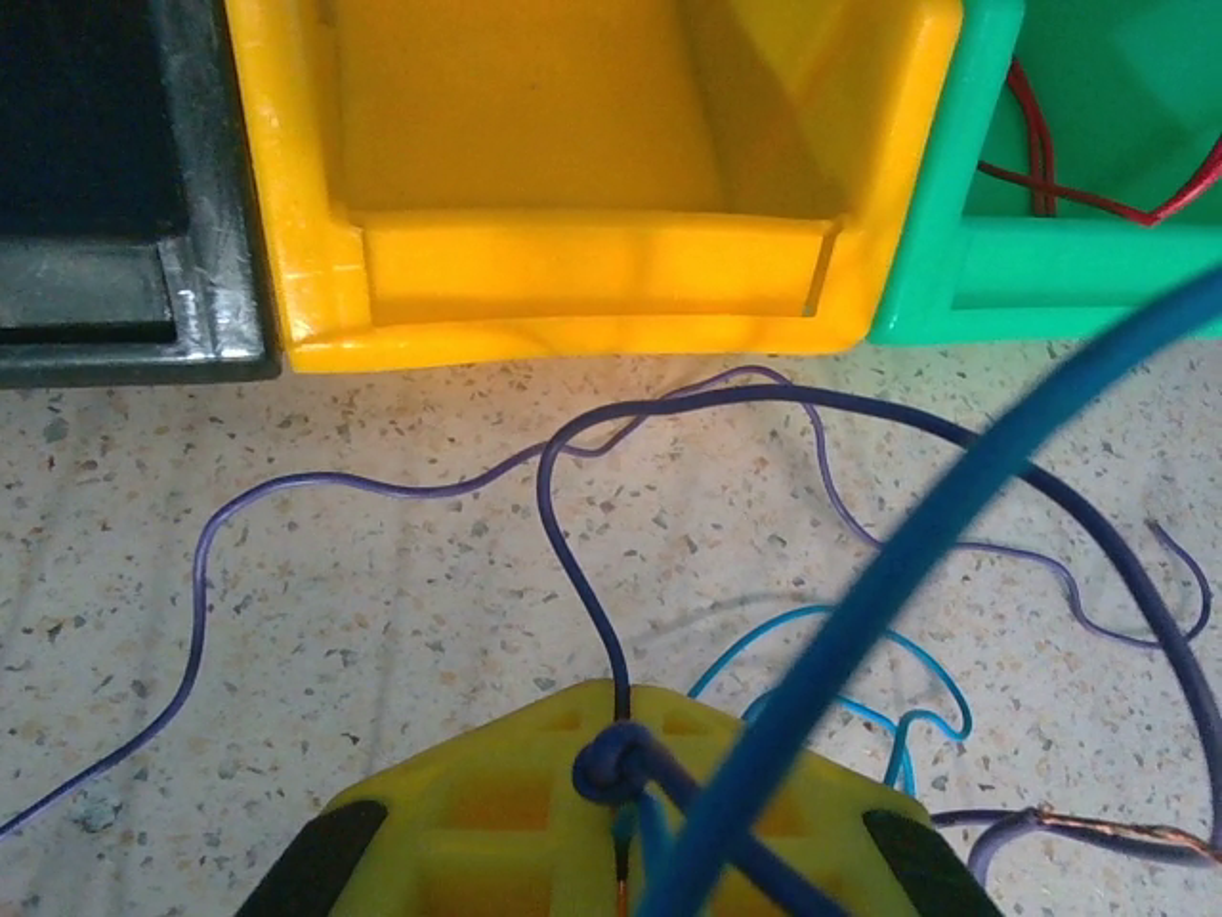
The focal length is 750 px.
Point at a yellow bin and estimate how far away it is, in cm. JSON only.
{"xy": [499, 180], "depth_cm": 18.4}
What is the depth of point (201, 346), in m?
0.12
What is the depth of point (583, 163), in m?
0.19
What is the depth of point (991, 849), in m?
0.16
